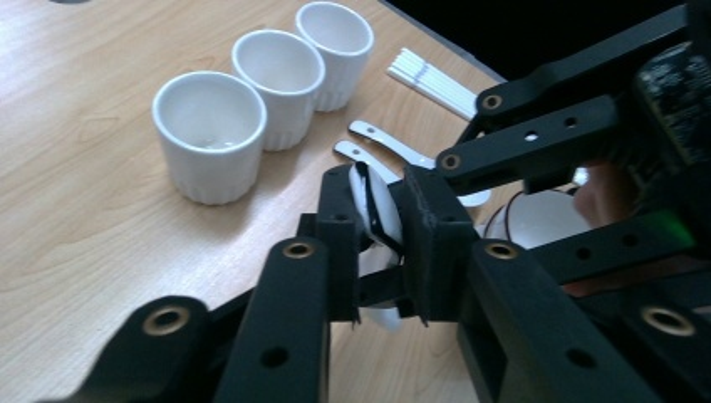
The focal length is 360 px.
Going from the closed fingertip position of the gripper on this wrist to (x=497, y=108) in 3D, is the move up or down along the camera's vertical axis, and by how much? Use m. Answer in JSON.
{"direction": "up", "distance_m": 0.035}

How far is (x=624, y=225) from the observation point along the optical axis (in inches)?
3.44

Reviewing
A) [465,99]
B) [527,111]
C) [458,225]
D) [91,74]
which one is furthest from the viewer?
[465,99]

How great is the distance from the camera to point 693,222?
8.1 centimetres

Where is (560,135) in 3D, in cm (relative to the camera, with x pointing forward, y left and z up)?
(10.1, -5.8, 1.8)

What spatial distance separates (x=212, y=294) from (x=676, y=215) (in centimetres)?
22.4

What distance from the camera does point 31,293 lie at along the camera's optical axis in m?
0.198

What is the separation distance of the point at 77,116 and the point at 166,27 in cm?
11.8

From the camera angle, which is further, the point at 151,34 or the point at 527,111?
the point at 151,34

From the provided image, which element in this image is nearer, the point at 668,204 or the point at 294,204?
the point at 668,204

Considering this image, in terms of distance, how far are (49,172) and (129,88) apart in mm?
87

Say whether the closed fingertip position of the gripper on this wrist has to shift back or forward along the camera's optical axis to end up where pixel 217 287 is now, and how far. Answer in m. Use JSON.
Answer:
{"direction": "forward", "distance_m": 0.116}

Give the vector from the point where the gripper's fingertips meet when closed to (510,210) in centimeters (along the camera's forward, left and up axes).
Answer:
(11.9, -9.0, 0.0)

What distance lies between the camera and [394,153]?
316mm

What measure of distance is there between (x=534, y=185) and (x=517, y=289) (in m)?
0.086

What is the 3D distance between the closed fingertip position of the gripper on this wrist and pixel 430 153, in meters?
0.246

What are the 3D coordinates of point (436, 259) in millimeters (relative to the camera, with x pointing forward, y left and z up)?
(80, -18, -13)

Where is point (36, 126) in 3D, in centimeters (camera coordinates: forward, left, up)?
(24.2, 21.3, 4.9)

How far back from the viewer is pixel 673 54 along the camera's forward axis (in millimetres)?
92

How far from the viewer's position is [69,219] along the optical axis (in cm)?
22.2

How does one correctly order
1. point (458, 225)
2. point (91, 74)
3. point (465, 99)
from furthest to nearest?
point (465, 99)
point (91, 74)
point (458, 225)

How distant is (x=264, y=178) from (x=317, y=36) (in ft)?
0.436

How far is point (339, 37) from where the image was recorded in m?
0.312

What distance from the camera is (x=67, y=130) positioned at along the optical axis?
248mm

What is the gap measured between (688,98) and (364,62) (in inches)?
9.20

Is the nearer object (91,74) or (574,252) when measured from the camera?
(574,252)

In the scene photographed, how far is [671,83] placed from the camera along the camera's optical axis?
90 mm
